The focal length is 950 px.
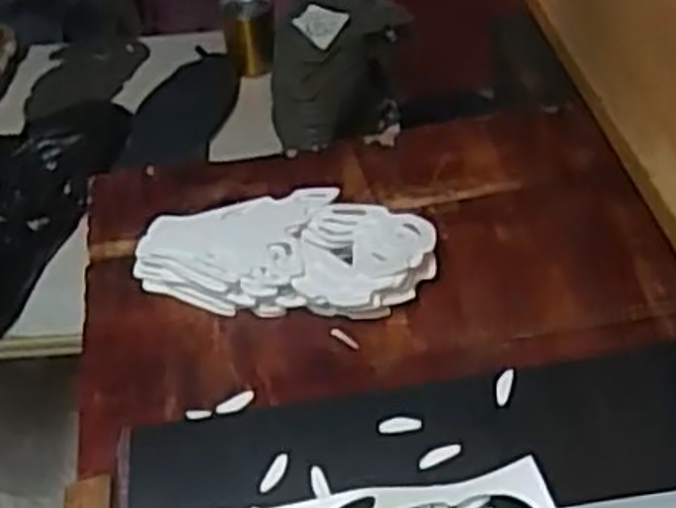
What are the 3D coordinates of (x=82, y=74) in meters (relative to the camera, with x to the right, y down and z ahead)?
(-0.364, -0.255, 1.369)

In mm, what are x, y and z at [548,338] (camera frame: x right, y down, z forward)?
(162, 65, 732)

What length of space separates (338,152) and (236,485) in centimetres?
37.3

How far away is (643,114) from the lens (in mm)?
744

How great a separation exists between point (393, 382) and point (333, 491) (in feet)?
0.36

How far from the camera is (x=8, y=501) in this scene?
4.203ft

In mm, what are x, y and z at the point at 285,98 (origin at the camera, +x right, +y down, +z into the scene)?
(-56, -165, 1030)

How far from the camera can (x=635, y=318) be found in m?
0.74

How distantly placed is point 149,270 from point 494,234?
0.976 ft

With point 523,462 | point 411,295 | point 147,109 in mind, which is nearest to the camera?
point 523,462

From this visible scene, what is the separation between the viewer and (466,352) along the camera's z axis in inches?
29.00

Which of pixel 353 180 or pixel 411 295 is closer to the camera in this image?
pixel 411 295

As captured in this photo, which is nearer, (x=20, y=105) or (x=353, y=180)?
(x=353, y=180)

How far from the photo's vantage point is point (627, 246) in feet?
2.63

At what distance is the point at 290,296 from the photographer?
2.520 feet

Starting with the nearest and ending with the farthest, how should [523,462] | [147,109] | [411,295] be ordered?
[523,462] < [411,295] < [147,109]

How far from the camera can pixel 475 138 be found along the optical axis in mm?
899

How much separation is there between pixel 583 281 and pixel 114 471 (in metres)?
0.40

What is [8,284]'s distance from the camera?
3.329 ft

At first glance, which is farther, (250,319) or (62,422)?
(62,422)

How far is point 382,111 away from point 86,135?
0.37 m

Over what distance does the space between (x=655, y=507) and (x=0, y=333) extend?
66.9 centimetres

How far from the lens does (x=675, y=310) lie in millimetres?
739
